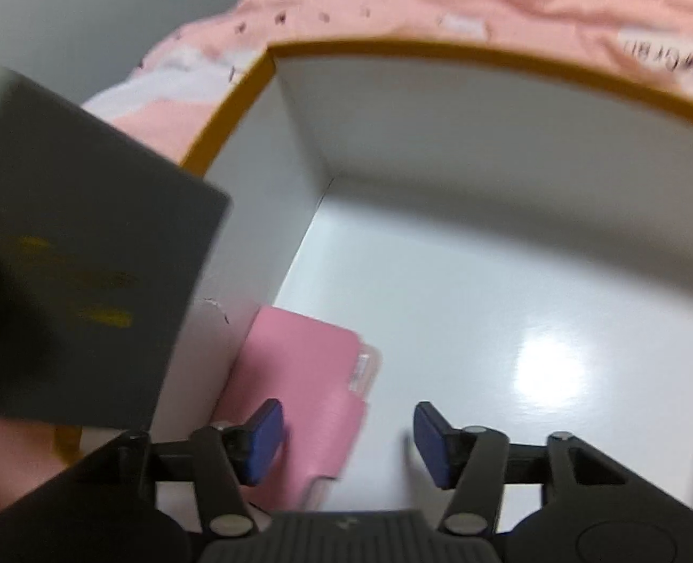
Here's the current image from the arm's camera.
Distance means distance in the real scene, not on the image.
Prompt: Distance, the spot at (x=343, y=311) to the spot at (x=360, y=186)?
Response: That's roughly 8.9 centimetres.

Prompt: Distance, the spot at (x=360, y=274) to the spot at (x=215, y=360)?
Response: That's roughly 9.9 centimetres.

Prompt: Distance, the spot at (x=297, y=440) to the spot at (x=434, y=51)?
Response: That's roughly 19.5 centimetres.

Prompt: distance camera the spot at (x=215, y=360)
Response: Roughly 20.5 centimetres.

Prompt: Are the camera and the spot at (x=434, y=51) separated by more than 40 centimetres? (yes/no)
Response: No.

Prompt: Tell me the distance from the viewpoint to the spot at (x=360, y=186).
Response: I'd estimate 26.6 centimetres.

